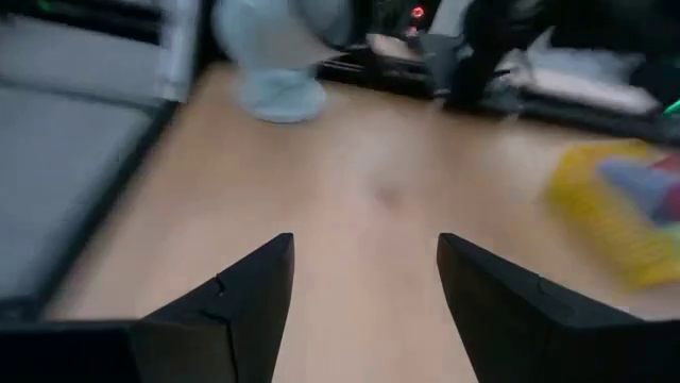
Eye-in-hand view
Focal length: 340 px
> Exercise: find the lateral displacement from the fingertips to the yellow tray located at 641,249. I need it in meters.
0.263 meters to the right.
